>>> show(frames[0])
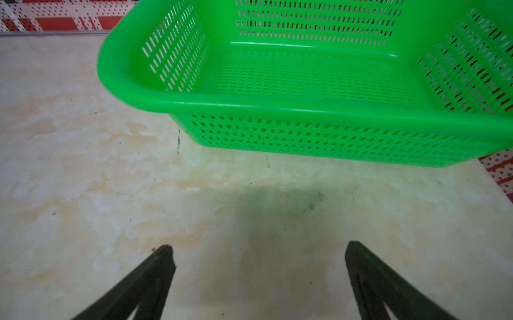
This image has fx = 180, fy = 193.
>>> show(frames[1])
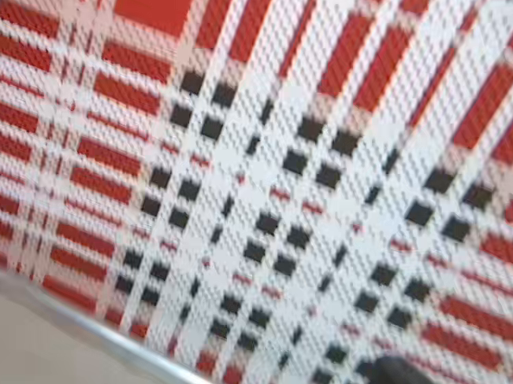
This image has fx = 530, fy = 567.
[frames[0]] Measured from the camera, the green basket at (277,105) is 10 cm away.
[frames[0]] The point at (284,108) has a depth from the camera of 10 cm.
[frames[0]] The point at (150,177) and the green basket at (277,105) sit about 16 cm from each other.
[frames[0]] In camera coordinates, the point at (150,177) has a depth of 19 cm.
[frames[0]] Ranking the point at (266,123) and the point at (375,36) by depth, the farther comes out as the point at (375,36).
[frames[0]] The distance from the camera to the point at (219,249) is 15 cm.
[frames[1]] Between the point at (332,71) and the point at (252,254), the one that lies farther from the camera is the point at (252,254).
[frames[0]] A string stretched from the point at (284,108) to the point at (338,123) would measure 3 cm.
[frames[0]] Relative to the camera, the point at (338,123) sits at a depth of 11 cm.
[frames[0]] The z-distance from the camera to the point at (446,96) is 22 cm.
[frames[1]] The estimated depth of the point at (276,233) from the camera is 55 cm.
